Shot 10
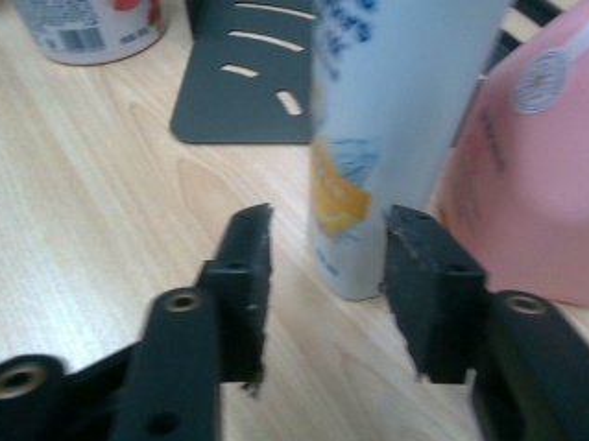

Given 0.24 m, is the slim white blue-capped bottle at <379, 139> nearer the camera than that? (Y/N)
Y
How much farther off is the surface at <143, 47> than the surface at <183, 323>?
0.206 m
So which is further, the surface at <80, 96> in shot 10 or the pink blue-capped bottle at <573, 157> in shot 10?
the surface at <80, 96> in shot 10
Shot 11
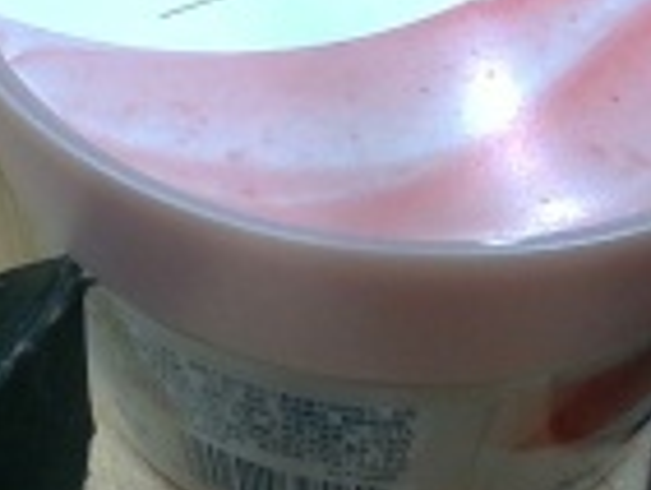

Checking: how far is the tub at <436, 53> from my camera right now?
0.077 m
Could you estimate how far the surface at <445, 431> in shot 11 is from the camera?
0.101 m
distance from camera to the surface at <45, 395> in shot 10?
0.053 m
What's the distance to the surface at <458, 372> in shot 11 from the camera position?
0.079 m
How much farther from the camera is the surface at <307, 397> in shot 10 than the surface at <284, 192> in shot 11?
0.073 m
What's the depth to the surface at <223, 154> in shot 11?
0.072 m
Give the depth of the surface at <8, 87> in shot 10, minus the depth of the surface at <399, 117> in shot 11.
0.175 m
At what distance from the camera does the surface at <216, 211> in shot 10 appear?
0.192 m
